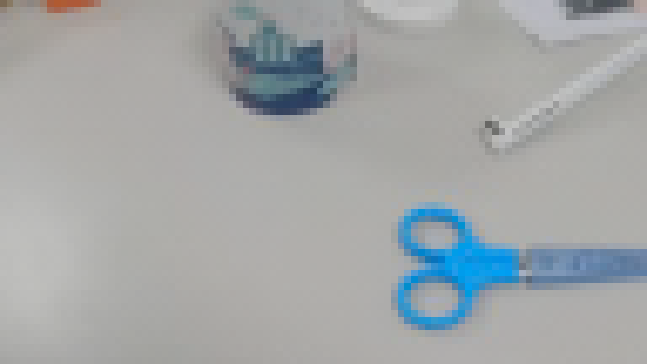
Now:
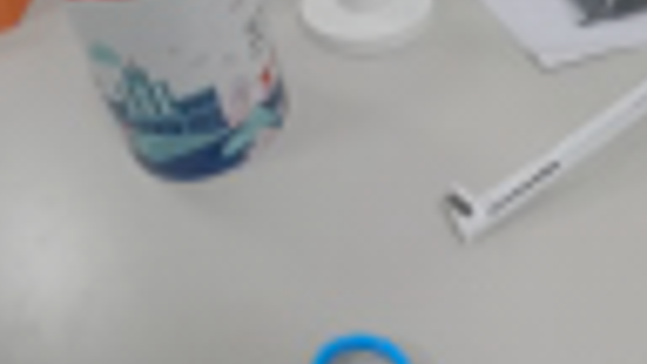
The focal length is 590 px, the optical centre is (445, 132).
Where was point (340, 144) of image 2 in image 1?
[400, 93]
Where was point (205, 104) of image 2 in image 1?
[314, 53]
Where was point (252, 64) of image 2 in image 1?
[346, 29]
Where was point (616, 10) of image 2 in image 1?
[594, 7]
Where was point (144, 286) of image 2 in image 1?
[260, 185]
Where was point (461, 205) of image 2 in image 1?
[494, 128]
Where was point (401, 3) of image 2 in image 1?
out of view
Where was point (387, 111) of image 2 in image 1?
[431, 72]
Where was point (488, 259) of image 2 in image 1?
[512, 165]
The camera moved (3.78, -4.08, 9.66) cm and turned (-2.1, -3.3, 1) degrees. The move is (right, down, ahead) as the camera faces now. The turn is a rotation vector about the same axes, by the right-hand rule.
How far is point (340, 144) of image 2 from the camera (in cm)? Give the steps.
In image 1: (400, 93)
Lens distortion: small
With the camera's turn undone = (400, 93) rotated by (2.1, 3.3, -1) degrees = (433, 72)
Shift in x = 433 − 340 = 93 px
Pixels from centre = 433 − 445 = -12 px
Depth = (focal length × move right − pixels from centre × move ahead) ÷ shift = (590 × 3.78 − (-12) × 9.66) ÷ 93 = (2230.2 − (-115.92)) ÷ 93 = 2346.12 ÷ 93 = 25.2 cm
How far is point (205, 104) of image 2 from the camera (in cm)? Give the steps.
In image 1: (314, 53)
Lens distortion: too large to triangulate
Estimated depth ≈ 20.9 cm
